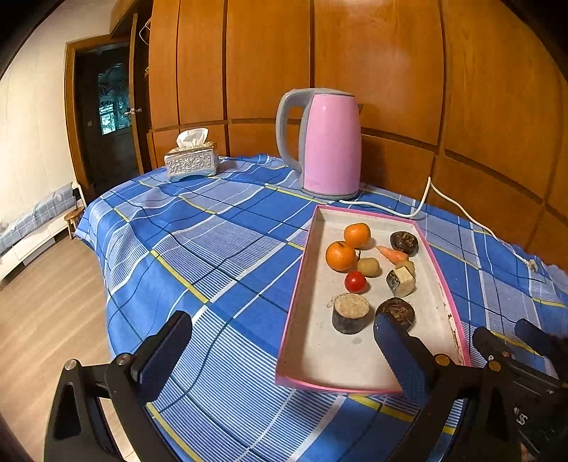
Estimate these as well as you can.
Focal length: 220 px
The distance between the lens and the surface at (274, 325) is 22 cm.
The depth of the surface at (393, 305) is 20 cm.
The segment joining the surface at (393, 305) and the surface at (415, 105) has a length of 51 cm.
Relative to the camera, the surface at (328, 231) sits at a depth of 36 cm.
